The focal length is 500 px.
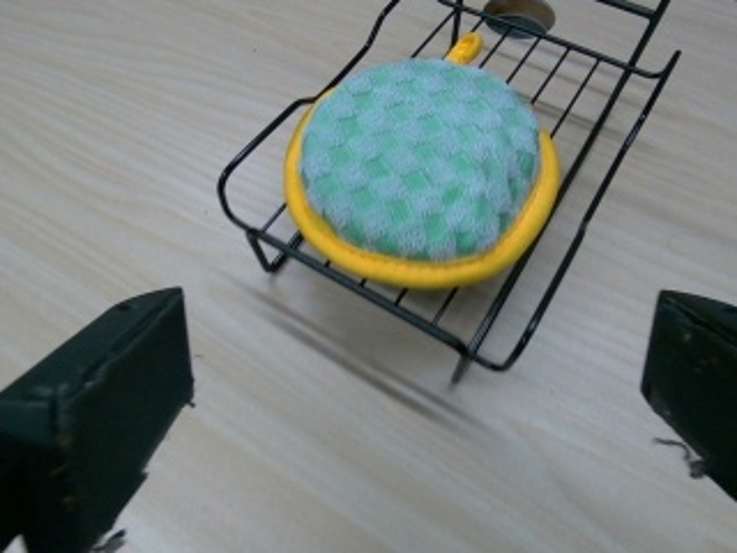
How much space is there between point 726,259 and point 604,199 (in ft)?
0.217

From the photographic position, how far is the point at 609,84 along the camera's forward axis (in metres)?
0.313

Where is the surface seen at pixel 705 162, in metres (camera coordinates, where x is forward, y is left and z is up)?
(0.283, -0.193, 0.065)

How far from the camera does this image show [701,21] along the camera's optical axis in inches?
13.37

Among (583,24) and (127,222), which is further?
(583,24)

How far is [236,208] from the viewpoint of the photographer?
27.9 cm

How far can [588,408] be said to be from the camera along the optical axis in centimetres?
22.1

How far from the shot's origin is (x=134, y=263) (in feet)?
0.865

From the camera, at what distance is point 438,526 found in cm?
20.1

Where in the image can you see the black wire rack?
(526,309)

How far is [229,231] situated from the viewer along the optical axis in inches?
10.69

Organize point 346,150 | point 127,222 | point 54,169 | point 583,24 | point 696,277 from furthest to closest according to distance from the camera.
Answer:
point 583,24 > point 54,169 > point 127,222 > point 696,277 > point 346,150

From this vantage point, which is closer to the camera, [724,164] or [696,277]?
[696,277]

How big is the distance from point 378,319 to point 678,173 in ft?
0.624

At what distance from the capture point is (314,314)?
24.7 cm

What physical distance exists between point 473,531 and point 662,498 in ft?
0.259

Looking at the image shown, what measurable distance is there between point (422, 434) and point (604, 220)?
151 mm

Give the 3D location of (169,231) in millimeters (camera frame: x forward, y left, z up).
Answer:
(273, 109, 25)
